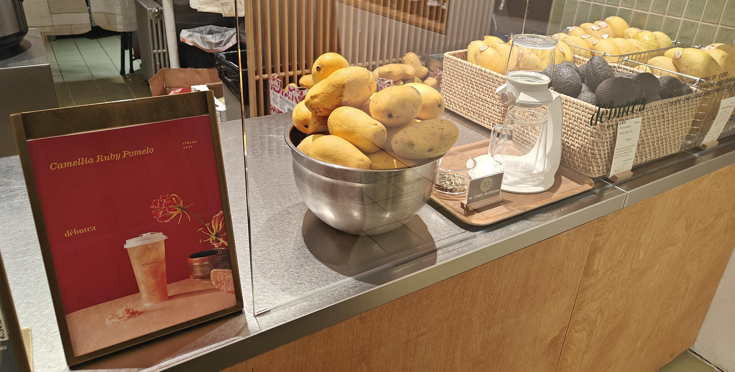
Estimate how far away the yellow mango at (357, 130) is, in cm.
69.3
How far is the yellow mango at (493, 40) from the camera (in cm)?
105.7
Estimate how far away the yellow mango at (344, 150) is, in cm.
69.0
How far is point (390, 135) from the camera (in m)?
0.697
